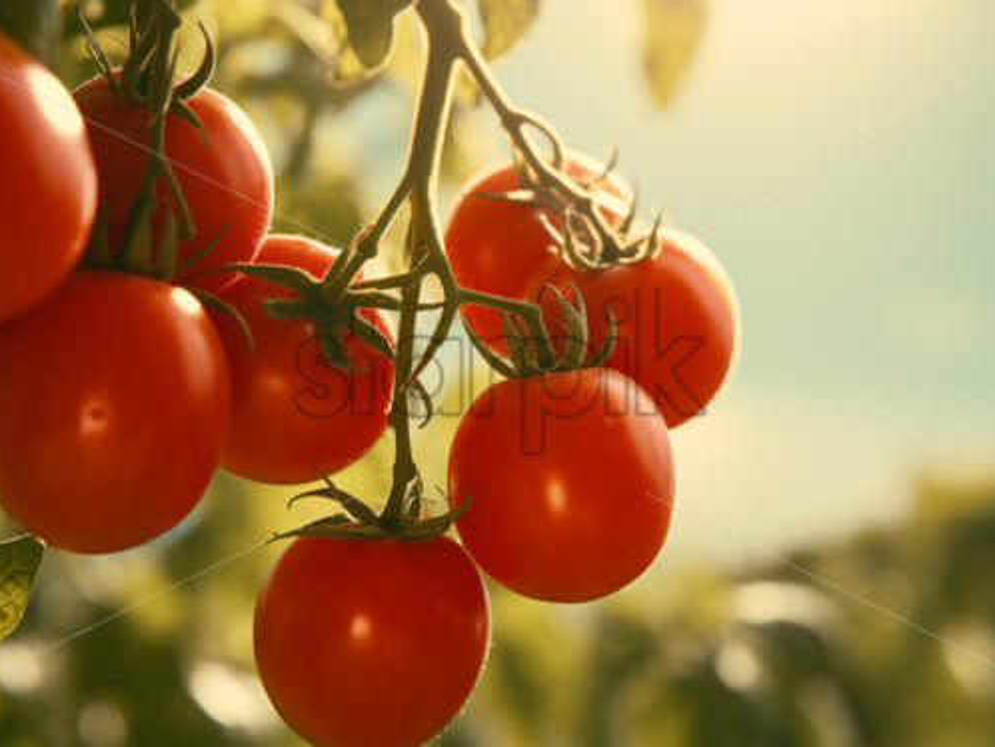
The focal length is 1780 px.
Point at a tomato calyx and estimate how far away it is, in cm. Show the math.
Position in the image: (374, 520)
Edge pixels: (266, 540), (466, 510)
Apparent size = √((466 − 266)² + (540 − 510)²) = 202 px
True size ≈ 3.8 cm
Distance from the camera = focal length × true size / apparent size = 1780 × 3.8 / 202 = 33.5 cm
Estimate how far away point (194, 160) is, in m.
0.314
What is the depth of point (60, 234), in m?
0.258
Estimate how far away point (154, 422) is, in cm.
28.1
